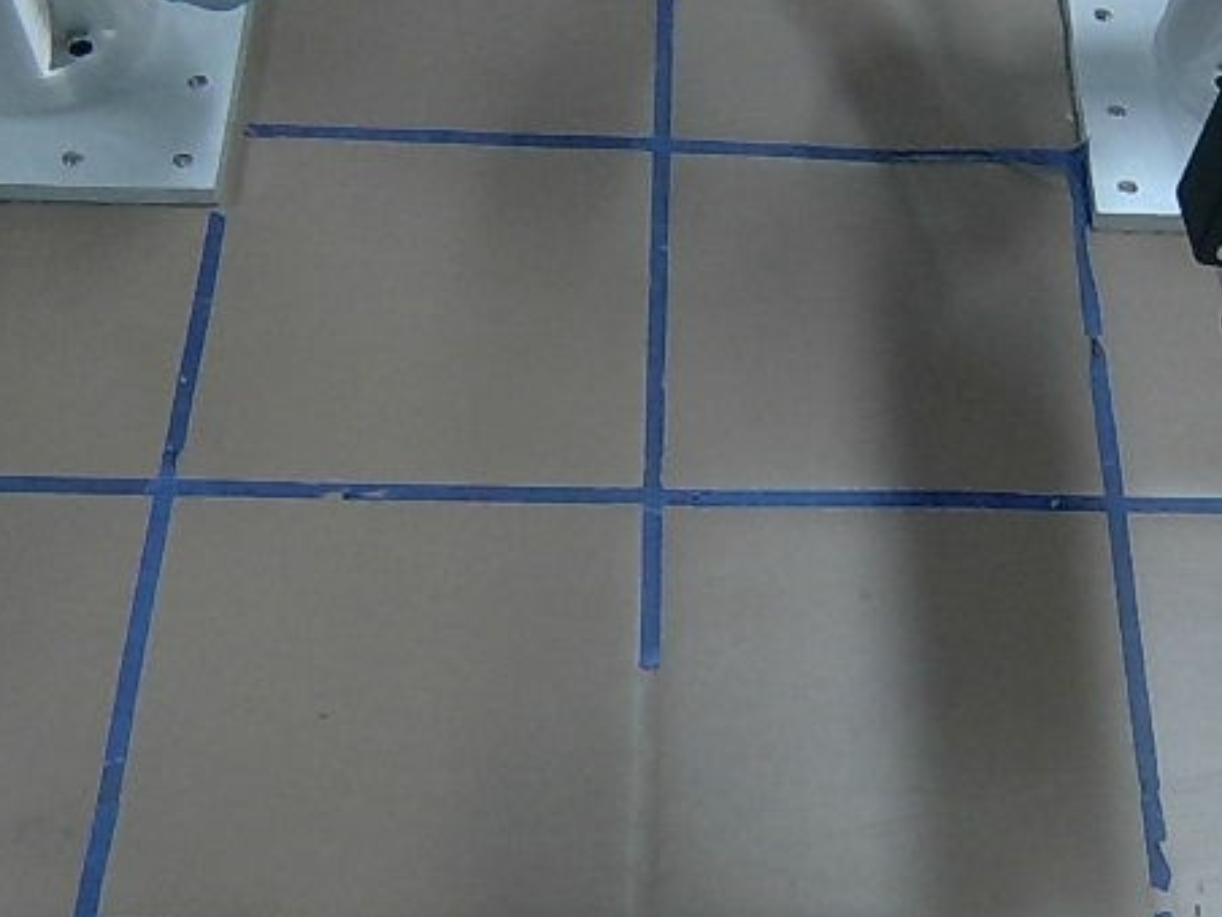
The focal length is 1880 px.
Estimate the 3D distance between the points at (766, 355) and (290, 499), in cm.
26.3
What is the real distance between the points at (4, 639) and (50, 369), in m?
0.166
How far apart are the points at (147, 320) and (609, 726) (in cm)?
35.4
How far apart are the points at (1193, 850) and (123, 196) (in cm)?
68.0
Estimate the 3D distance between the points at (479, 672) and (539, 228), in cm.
28.2
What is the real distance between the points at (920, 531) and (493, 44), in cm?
42.4
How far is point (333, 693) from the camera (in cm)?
90.7
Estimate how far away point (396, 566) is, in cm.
94.3
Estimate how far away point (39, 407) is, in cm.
98.6
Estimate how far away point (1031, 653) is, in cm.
93.9
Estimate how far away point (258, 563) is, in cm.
94.0
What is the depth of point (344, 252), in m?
1.043
